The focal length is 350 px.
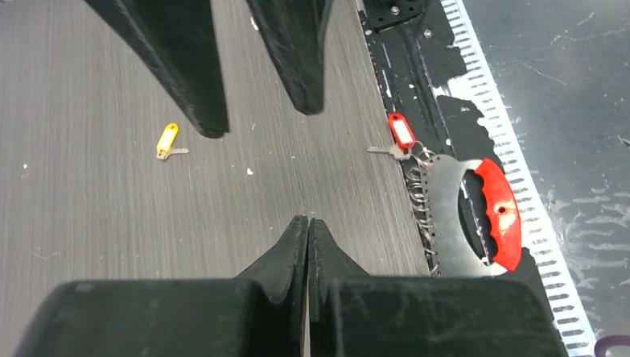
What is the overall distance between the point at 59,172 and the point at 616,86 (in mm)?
769

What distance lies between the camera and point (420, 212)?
0.395 m

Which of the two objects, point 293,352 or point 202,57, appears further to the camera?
point 202,57

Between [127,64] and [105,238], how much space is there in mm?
292

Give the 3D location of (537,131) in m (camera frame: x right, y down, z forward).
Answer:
(0.244, -0.051, 0.381)

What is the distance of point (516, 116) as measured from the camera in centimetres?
39.1

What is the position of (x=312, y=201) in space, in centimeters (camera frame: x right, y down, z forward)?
(-0.3, 2.8, 43.2)

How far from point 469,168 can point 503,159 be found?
0.119 ft

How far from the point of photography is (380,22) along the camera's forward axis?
462 mm

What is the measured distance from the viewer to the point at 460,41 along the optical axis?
0.431 metres

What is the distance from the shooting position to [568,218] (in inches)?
13.84

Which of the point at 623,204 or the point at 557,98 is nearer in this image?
the point at 623,204

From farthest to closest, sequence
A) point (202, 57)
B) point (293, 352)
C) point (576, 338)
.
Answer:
point (576, 338) → point (202, 57) → point (293, 352)

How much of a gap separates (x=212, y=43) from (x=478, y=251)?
33.8 cm

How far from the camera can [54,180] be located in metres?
0.557

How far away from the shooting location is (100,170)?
537 millimetres

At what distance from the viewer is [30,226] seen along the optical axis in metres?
0.546

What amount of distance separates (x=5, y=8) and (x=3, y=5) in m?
0.013

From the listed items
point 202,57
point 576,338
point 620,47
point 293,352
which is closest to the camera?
point 293,352

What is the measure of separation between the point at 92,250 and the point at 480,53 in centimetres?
59.2

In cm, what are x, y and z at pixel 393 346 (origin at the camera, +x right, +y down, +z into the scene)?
(0.7, 1.5, 3.1)

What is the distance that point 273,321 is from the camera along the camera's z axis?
48mm

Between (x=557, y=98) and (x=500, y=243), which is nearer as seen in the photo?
(x=500, y=243)
